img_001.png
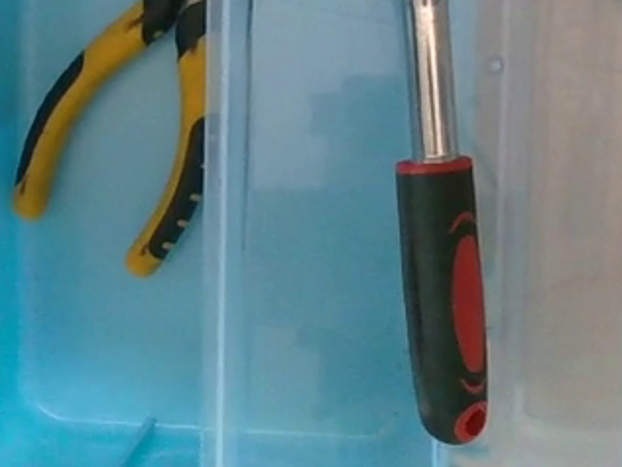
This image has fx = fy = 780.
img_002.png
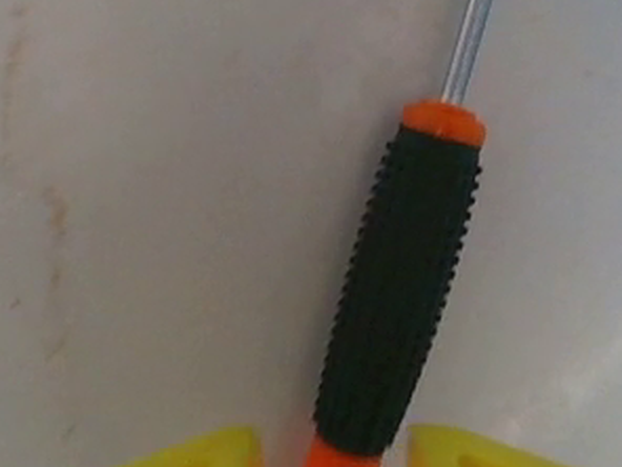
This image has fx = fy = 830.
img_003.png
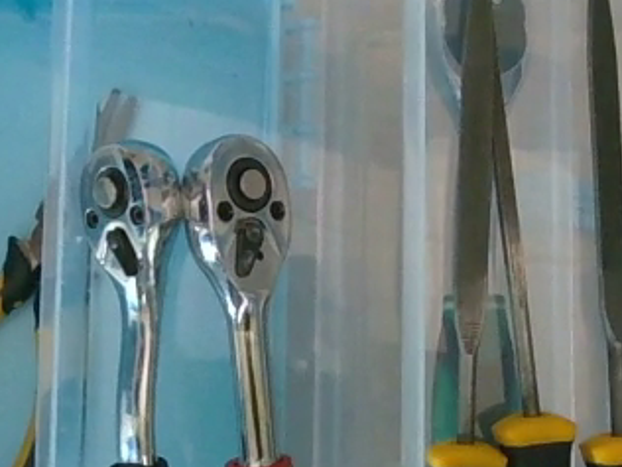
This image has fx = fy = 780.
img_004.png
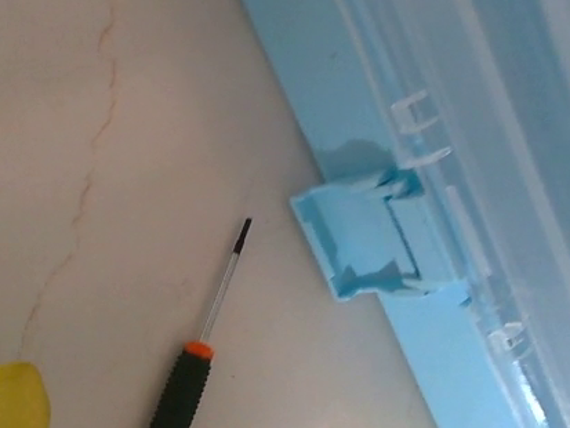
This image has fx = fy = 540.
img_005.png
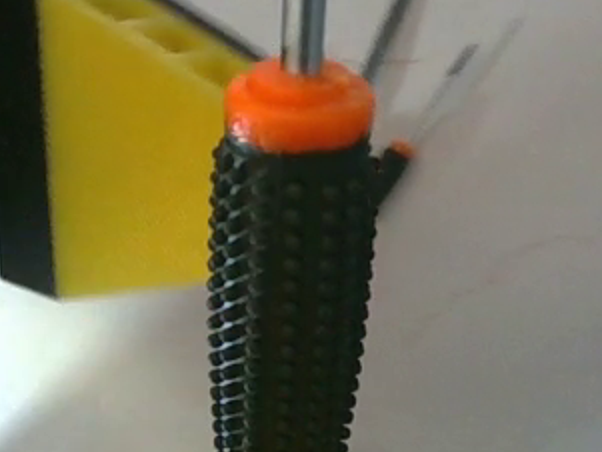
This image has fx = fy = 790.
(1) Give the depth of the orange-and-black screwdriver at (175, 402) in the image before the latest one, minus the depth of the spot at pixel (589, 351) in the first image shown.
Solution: -7.4 centimetres
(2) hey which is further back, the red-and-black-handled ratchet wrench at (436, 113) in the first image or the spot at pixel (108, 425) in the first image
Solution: the spot at pixel (108, 425) in the first image
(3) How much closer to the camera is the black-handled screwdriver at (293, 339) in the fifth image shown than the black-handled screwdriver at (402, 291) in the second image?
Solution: 3.8 centimetres
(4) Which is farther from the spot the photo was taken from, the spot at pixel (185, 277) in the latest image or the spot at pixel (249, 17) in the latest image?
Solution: the spot at pixel (249, 17) in the latest image
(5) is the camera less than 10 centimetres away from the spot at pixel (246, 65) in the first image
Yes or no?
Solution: no
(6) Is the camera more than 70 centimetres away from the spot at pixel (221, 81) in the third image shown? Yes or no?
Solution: no
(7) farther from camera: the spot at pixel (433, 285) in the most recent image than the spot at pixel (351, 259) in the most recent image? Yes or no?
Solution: yes
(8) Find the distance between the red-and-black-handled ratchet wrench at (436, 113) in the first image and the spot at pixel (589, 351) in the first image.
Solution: ~13.3 centimetres
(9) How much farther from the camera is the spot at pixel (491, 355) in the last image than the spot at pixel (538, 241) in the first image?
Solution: 4.0 centimetres
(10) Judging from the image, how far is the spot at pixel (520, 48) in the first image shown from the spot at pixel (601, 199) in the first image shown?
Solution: ~5.7 centimetres
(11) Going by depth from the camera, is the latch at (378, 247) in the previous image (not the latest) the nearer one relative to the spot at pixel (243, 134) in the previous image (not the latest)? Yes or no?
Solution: yes
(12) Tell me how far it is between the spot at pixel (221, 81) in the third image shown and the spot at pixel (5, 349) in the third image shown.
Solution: ~12.7 centimetres
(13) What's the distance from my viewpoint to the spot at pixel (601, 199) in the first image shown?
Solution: ~25.9 centimetres
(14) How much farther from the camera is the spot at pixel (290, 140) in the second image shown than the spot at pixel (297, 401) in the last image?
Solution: 3.9 centimetres
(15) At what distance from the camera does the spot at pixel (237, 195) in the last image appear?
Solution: ~6.6 centimetres
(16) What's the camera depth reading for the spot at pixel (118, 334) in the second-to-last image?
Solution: ~19.3 centimetres
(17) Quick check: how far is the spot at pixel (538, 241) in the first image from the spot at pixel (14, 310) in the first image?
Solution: ~18.1 centimetres
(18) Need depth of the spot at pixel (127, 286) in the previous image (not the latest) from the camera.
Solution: ~19.5 centimetres
